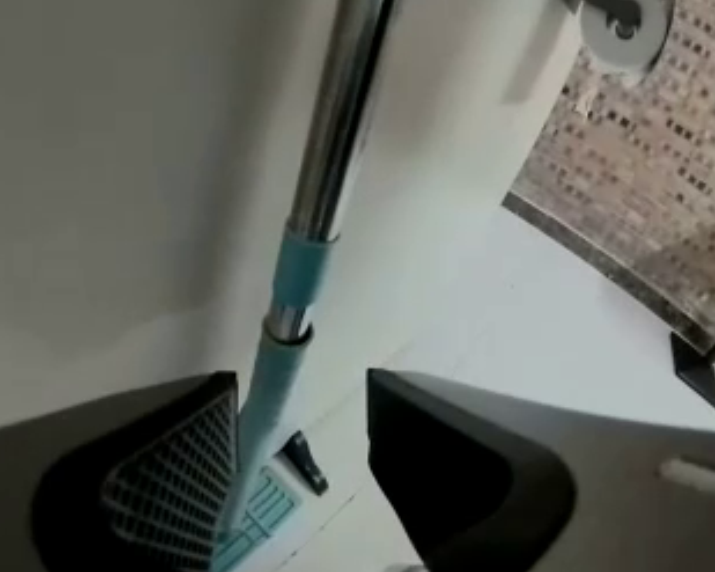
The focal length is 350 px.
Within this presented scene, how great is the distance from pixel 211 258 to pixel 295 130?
7.1 cm

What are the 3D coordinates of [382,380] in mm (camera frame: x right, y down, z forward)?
(7, 26, 97)

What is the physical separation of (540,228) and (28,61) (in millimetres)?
2379

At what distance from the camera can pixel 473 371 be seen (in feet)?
4.08

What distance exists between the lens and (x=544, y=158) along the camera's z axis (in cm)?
187.2

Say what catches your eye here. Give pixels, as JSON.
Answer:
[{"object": "mop", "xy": [362, 49]}]

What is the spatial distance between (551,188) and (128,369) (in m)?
2.27

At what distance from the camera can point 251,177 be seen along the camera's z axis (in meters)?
0.14

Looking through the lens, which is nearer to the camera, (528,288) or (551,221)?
(528,288)

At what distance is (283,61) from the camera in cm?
10.4

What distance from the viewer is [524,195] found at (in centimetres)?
204.8

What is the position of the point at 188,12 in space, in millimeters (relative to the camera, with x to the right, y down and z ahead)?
(-45, -73, 68)

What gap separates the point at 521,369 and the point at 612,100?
1.48 m

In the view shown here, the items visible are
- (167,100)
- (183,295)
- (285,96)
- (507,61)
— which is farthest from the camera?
(507,61)

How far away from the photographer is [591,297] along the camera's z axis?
1.78 m

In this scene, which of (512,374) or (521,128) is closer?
(521,128)

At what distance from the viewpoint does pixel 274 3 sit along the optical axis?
0.276 feet

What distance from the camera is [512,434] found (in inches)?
2.62
